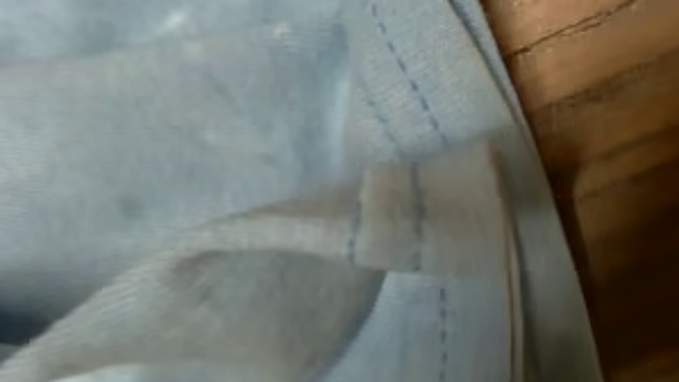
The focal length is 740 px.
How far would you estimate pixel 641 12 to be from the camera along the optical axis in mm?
100

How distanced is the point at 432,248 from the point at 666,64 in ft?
0.134

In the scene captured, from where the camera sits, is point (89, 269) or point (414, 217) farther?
point (89, 269)

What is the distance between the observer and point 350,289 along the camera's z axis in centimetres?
11.0

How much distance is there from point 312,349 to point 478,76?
0.157ft

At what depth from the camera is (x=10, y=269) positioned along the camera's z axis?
13.0cm

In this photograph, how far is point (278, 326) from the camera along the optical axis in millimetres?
113

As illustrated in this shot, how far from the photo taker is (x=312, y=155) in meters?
0.113

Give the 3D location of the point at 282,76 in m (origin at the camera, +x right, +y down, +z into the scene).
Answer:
(-0.008, -0.017, 0.111)

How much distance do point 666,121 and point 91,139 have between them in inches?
3.39

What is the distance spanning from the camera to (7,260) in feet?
0.425

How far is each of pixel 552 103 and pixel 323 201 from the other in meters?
0.036

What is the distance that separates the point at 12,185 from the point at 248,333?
4.7 cm

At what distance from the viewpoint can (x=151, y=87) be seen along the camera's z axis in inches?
4.52

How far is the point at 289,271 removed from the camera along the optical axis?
0.366 ft

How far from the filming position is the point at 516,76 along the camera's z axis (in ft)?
0.350

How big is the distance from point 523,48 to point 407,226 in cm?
3.0

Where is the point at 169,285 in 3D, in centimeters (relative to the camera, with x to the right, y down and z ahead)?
(-2.6, 1.5, 11.6)

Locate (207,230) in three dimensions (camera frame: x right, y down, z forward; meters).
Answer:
(-0.020, 0.006, 0.115)

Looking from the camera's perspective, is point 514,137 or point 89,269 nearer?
point 514,137
